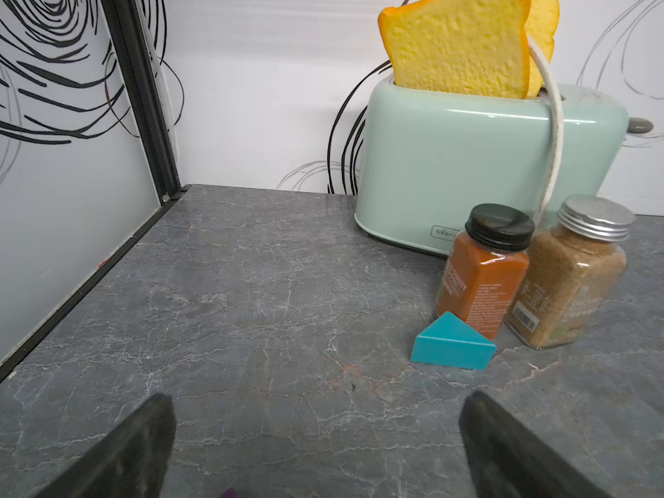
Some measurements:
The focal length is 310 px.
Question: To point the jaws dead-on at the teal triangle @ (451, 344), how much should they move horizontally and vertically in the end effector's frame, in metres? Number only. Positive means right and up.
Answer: (+0.103, -0.089)

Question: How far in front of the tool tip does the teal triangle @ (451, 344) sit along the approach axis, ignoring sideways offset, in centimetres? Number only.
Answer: 11.0

